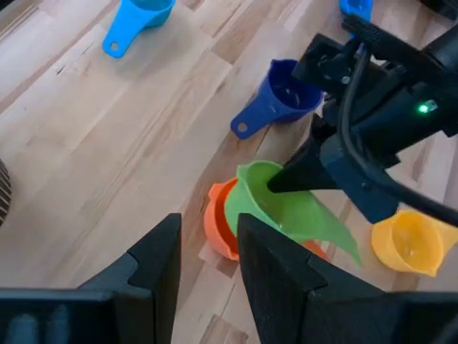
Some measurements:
In the end effector's frame, what is the left/right and up/down move toward the yellow cup located at [415, 239], in cm? Answer in a sentence.
You'd go 27.6 cm right and 15.1 cm down.
What's the sideways correction so the jaws line up with the orange cup located at [222, 239], in cm? Tell me briefly.
Roughly 2.6 cm right.
The gripper must shift which way to line up with the green cup located at [292, 211], left or right? Answer in a sentence.
That's right.
The yellow cup located at [415, 239]: still ahead of the fingertips after they advance 20 cm in the direction they face? Answer yes or no.
yes
